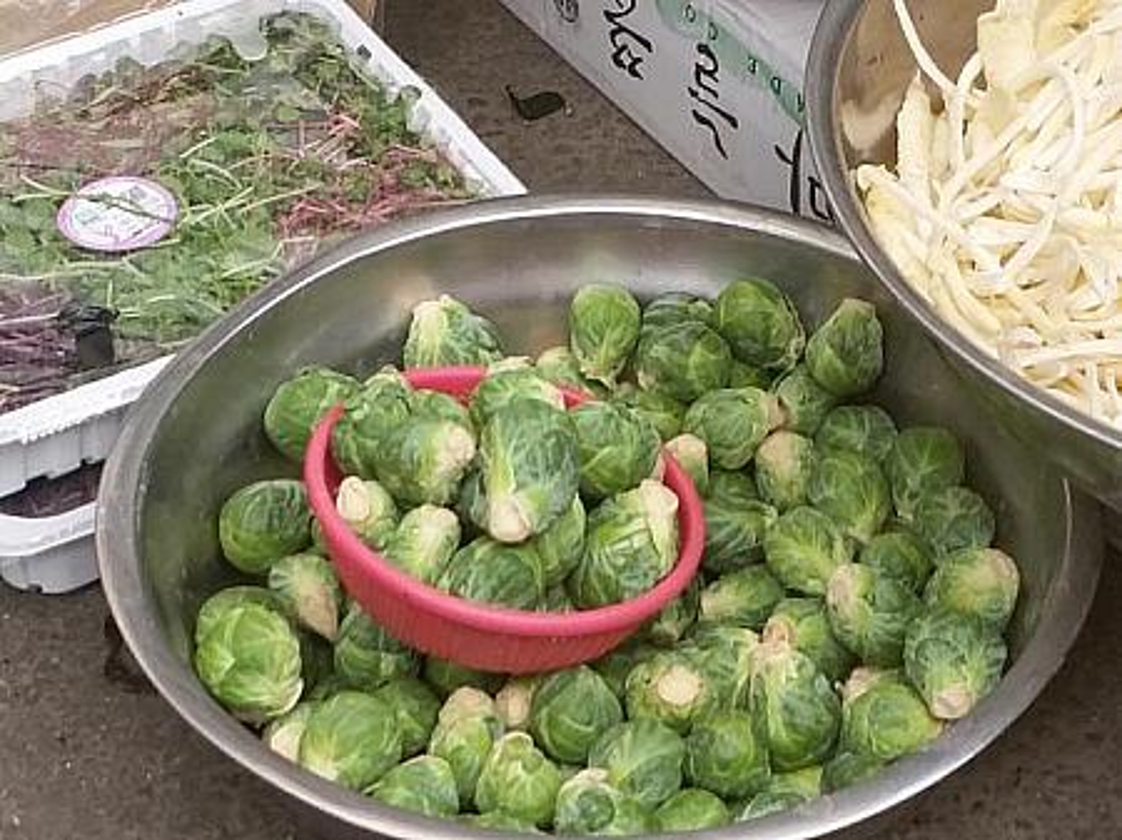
### Guess the length of the brussels sprout seen at <527, 469>. Answer in a sentence.
Physically, the brussels sprout seen at <527, 469> is about 0.049 metres in length.

### How far is the plastic container seen at <479, 619> from where the picture was taken? Answer in a sentence.
The plastic container seen at <479, 619> sits 1.064 metres from the camera.

### What's the depth of the round price sticker seen at <118, 215> in this frame? Answer in a sentence.
The camera is separated from the round price sticker seen at <118, 215> by 1.309 metres.

